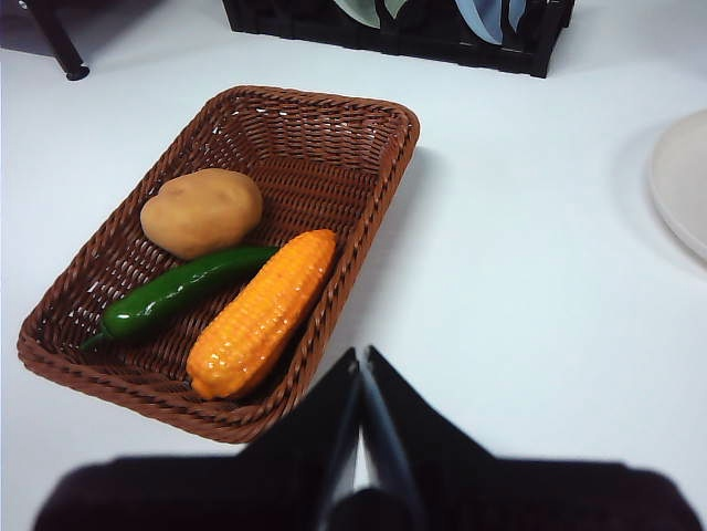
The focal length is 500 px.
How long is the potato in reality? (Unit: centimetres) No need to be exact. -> approx. 9 cm
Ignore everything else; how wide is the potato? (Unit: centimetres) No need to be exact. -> approx. 6 cm
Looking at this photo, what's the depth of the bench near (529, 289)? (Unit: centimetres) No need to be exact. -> approx. 38 cm
